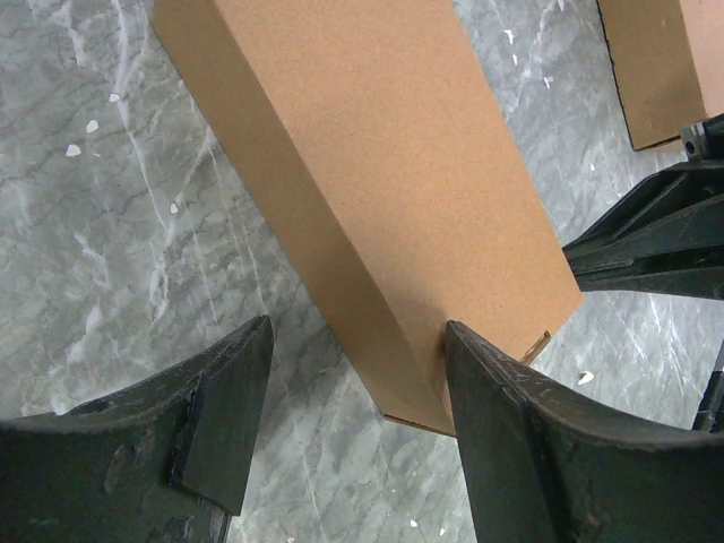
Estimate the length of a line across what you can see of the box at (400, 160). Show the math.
Physical size ≈ 10.0 cm
Opposite edges: (276, 234), (496, 104)
Size in the image = sqrt((496 - 276)^2 + (234 - 104)^2) = 256 px
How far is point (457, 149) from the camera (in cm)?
16.2
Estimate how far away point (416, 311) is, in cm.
14.6
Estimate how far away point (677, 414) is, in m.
0.33
